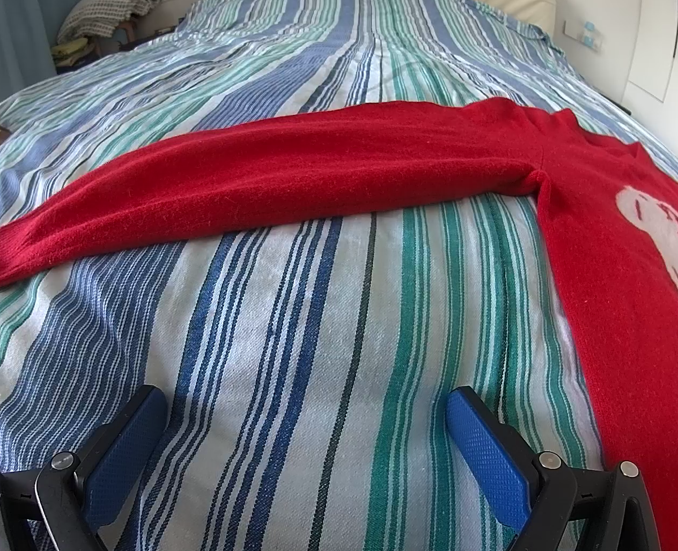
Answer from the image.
Do you think the surface at (144, 281) or the surface at (459, 514) is closer to the camera?

In this photo, of the surface at (144, 281) and the surface at (459, 514), the one closer to the camera is the surface at (459, 514).

For this image, determine the depth of the surface at (489, 117).

Seen from the camera, the surface at (489, 117) lies at a depth of 23.1 cm.

How much is the distance from the surface at (105, 139) to the surface at (451, 464)?

Taking depth into account, the surface at (105, 139) and the surface at (451, 464) are 29.5 cm apart.

From the camera's point of view, how much farther is the surface at (105, 139) than the surface at (451, 464)?

The additional distance from the camera to the surface at (105, 139), beyond the surface at (451, 464), is 12.2 cm.

What is the depth value of the surface at (97, 388)?

The surface at (97, 388) appears at a camera distance of 7.9 cm.

how far between the surface at (459, 514) and the surface at (97, 388)

Taking depth into account, the surface at (459, 514) and the surface at (97, 388) are 11.3 cm apart.

Give me the range from the camera to the surface at (546, 419).

The range from the camera to the surface at (546, 419) is 8.6 cm.

